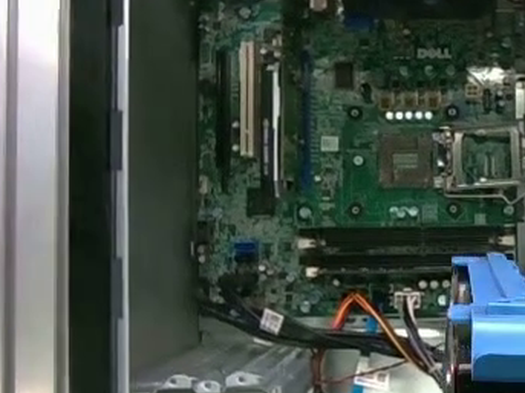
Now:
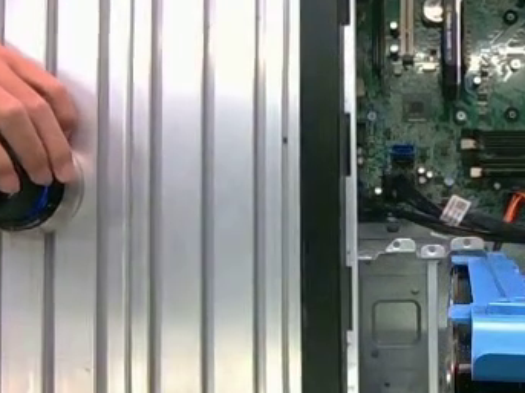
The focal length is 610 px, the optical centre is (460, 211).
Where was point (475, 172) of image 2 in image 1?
[310, 271]
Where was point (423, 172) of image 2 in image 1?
[263, 269]
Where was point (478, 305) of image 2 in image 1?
on the gripper
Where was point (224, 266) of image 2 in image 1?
hidden
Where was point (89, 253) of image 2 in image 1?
out of view
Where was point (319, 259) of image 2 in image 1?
out of view
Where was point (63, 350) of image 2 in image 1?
out of view
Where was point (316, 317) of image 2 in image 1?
out of view
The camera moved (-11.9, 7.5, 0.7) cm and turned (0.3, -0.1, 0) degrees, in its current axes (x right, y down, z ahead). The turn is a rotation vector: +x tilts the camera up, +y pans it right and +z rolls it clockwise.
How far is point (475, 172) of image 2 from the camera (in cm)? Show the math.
In image 1: (310, 271)
Lens distortion: small
Corrected for the turn = (310, 271) rotated by (-0.3, 0.1, 0) degrees = (311, 274)
Parallax in x = 311 - 475 = -164 px
Pixels from centre = 311 - 460 = -149 px
Depth = (focal length * move right - pixels from centre * move ahead) / parallax = (610 * (-11.9) - (-149) * 0.7) / (-164) = (-7259 - (-104.3)) / (-164) = -7154.7 / (-164) = 43.6 cm
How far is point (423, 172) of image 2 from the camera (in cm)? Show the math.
In image 1: (263, 269)
Lens distortion: small
Corrected for the turn = (263, 269) rotated by (-0.3, 0.1, 0) degrees = (264, 272)
Parallax in x = 264 - 423 = -159 px
Pixels from centre = 264 - 460 = -196 px
Depth = (focal length * move right - pixels from centre * move ahead) / parallax = (610 * (-11.9) - (-196) * 0.7) / (-159) = (-7259 - (-137.2)) / (-159) = -7121.8 / (-159) = 44.8 cm
